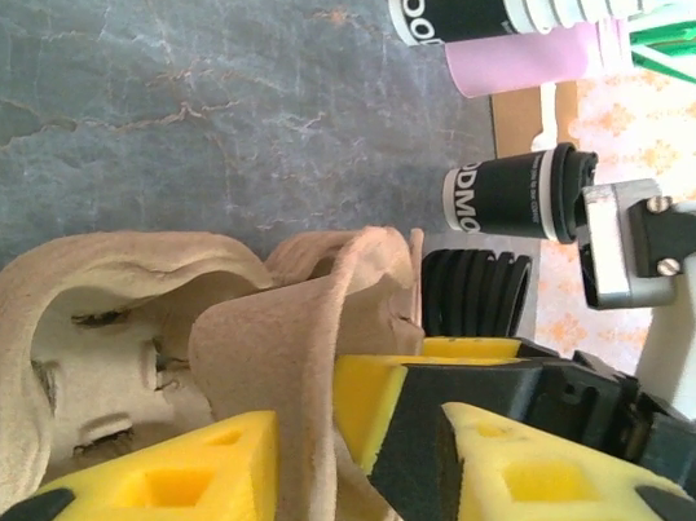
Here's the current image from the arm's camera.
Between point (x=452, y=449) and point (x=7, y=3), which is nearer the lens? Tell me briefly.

Point (x=452, y=449) is nearer.

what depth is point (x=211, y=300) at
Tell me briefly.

That's 20.0cm.

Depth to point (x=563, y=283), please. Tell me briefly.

The depth is 81.1cm.

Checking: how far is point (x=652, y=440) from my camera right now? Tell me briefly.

I'd estimate 12.1cm.

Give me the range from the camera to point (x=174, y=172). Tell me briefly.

23.7cm, roughly.

